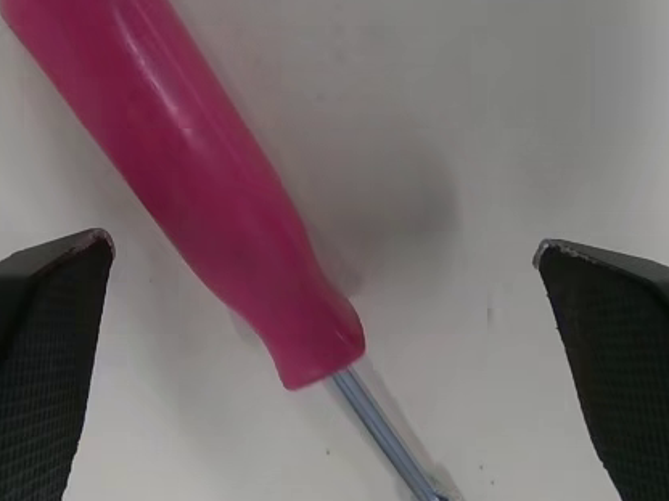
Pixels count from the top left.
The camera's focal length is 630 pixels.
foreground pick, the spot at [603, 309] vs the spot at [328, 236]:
the spot at [603, 309]
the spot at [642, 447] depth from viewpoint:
0.079 meters
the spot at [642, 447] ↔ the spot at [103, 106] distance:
0.082 meters
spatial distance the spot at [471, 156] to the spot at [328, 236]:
0.030 meters
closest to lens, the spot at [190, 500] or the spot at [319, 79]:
the spot at [319, 79]
